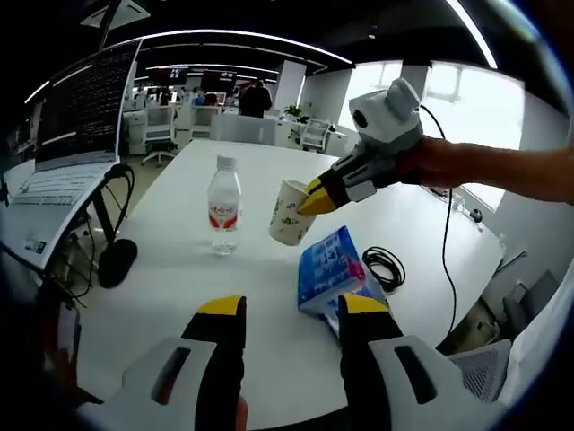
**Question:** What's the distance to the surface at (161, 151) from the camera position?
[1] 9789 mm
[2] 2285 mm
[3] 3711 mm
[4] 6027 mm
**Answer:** 2

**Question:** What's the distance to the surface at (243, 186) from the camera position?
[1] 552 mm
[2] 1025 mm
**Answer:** 1

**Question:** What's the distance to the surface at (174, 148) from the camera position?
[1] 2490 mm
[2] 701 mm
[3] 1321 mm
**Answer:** 1

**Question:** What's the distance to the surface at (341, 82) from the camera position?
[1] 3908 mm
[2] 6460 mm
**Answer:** 1

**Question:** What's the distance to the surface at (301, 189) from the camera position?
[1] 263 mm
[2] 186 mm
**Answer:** 1

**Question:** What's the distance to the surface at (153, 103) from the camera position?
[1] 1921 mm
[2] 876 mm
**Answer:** 1

